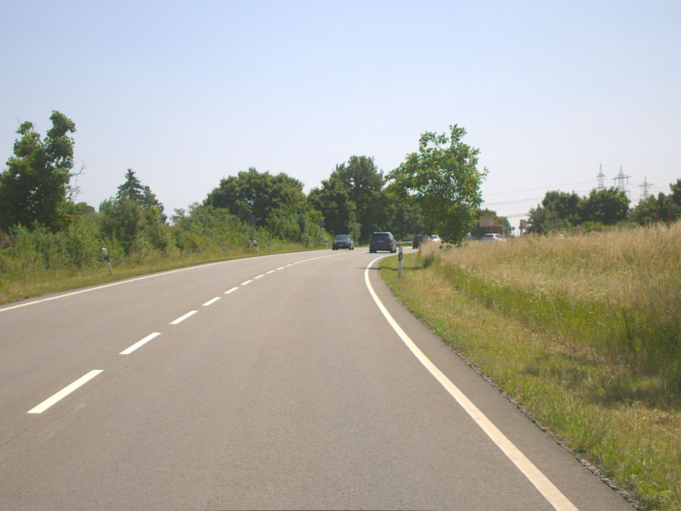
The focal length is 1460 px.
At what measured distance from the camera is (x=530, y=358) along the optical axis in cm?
1798

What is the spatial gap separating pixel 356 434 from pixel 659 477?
2.59 metres

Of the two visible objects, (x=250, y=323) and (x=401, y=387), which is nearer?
(x=401, y=387)

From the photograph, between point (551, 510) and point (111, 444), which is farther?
point (111, 444)

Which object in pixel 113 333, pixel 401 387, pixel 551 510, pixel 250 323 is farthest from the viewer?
pixel 250 323

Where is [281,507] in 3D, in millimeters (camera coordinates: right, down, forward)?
(-319, 1362, 7934)

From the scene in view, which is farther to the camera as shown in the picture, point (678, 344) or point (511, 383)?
point (678, 344)

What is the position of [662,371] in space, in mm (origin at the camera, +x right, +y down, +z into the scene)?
(3532, 1263, 16076)

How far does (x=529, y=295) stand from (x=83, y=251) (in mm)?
29182

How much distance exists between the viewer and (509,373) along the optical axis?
1562 cm

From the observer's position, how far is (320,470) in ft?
30.4

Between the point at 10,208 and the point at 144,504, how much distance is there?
48.4 meters

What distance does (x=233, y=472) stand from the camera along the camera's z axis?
29.9 feet

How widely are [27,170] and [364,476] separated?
1872 inches

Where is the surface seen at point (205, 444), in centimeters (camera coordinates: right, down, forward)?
(-96, 133, 1037)

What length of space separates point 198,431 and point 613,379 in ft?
18.5

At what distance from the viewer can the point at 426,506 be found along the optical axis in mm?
8079

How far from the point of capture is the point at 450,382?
14.7m

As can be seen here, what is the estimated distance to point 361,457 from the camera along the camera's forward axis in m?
9.83

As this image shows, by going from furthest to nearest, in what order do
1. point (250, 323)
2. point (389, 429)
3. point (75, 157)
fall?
point (75, 157)
point (250, 323)
point (389, 429)

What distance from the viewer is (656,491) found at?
8534 millimetres

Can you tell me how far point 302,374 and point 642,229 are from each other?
19288mm

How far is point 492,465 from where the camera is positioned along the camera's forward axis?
31.3 feet
